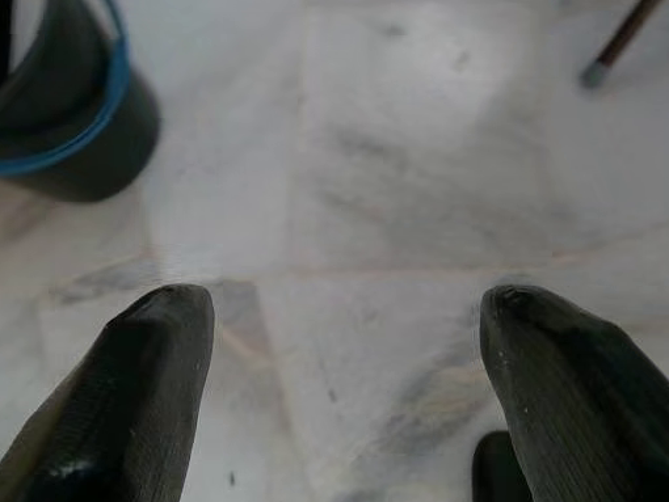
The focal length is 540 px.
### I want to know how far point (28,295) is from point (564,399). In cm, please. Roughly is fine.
87cm

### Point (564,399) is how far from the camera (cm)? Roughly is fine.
7cm

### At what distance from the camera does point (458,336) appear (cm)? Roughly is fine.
62cm

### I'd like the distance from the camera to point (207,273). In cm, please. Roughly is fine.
70cm

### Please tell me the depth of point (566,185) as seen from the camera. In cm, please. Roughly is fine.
64cm

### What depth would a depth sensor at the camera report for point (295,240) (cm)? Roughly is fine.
68cm

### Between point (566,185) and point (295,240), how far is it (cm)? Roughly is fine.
33cm

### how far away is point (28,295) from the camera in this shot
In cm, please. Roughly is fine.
78cm

